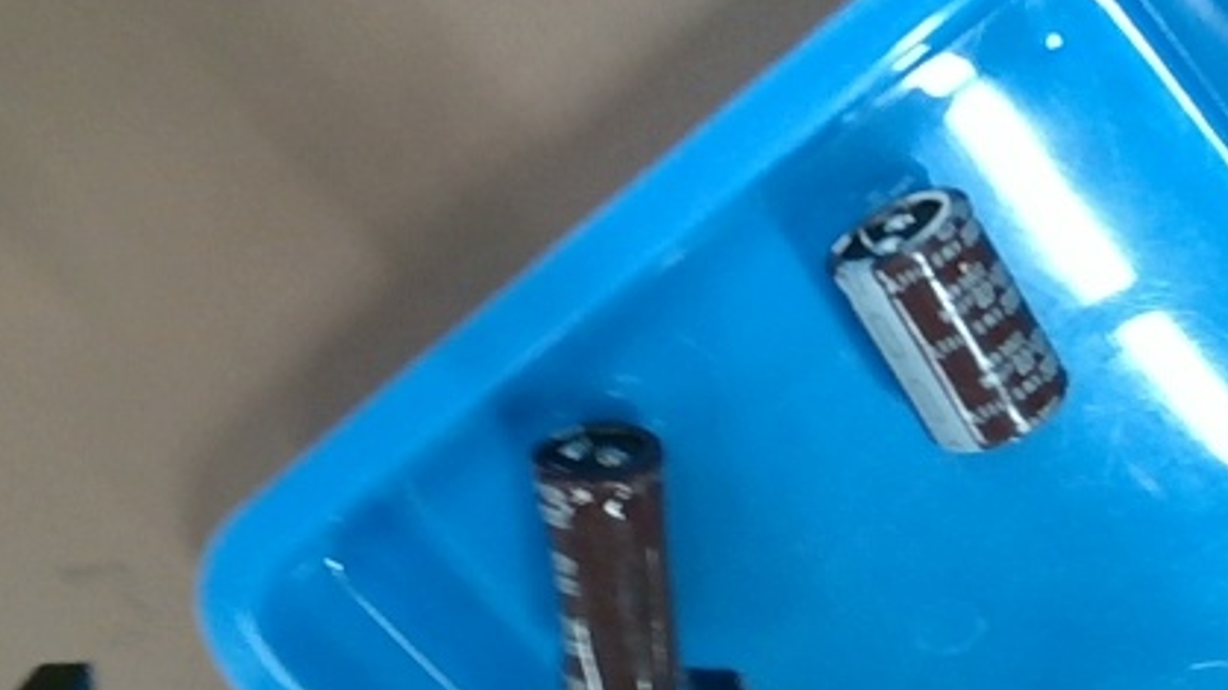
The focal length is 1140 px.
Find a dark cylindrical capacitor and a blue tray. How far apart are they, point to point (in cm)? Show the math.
Dark cylindrical capacitor: at (923, 277), depth ≈ 21.5 cm
Blue tray: at (1132, 51), depth ≈ 22.4 cm
Difference in the image plane ≈ 6.4 cm
Depth difference = 22.4 - 21.5 = 0.9 cm
Straight-line distance = √(difference in the image plane² + depth difference²) = √(6.4² + 0.9²) = 6.5 cm
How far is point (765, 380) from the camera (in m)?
0.256
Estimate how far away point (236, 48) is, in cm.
25.1
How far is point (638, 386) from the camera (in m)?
0.261
